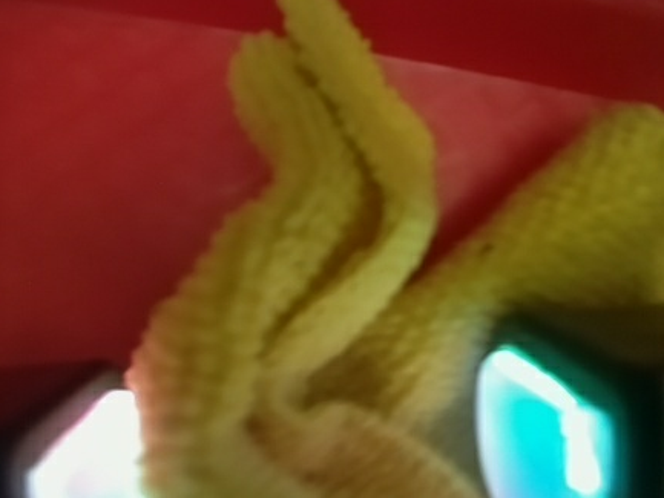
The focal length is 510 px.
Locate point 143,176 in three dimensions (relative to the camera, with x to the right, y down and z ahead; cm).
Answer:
(-3.2, -1.2, 8.3)

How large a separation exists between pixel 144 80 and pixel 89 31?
0.49 inches

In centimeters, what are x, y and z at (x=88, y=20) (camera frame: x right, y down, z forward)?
(-4.1, -3.8, 7.9)

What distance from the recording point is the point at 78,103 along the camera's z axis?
0.266 ft

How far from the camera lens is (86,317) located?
0.086 m

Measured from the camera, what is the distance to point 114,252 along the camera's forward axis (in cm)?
8.5

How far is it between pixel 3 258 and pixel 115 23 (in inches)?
1.75

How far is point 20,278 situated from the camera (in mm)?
84

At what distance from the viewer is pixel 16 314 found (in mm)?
85

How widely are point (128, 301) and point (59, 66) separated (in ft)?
0.136

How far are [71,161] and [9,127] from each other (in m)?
0.012

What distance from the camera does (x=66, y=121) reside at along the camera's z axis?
0.267 feet

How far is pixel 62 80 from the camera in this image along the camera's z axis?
0.081m

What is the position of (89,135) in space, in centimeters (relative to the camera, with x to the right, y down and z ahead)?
(-4.1, -1.9, 8.2)

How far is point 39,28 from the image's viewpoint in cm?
7.9

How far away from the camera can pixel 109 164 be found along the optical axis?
0.272 ft
